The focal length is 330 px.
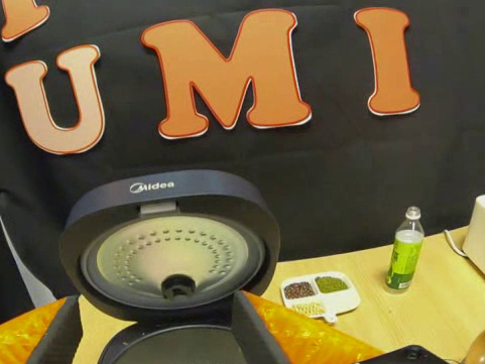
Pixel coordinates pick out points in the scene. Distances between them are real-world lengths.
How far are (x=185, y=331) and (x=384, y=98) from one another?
2.328 ft

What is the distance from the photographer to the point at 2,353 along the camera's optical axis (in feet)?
0.237

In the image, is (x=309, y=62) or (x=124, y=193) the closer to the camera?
(x=124, y=193)

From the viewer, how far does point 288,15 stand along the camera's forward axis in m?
0.667

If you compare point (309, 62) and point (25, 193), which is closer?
point (309, 62)

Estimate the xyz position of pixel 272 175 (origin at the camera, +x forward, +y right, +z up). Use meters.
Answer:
(0.802, 0.077, 0.016)

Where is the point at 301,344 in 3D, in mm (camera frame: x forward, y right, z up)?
(105, 27, -67)

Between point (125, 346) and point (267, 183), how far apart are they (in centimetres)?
54.9

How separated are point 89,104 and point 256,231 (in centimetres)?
67.1

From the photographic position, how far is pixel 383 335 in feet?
1.724

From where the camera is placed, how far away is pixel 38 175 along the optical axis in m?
0.903

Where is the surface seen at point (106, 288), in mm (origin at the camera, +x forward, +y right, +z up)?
(363, -164, -159)

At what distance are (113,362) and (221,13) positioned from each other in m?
0.806

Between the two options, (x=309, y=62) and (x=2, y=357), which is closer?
(x=2, y=357)

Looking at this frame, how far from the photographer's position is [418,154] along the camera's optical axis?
30.19 inches

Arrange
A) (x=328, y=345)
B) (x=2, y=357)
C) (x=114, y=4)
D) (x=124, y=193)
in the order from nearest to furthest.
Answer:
(x=2, y=357) < (x=328, y=345) < (x=124, y=193) < (x=114, y=4)

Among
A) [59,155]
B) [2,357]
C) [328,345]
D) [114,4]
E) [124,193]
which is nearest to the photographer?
[2,357]

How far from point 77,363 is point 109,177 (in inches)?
21.96

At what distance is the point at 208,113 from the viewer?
75.5cm

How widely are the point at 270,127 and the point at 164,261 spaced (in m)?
0.501

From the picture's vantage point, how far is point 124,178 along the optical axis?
82.0 centimetres

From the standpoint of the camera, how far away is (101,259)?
1.076 ft

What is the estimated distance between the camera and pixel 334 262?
0.826 m
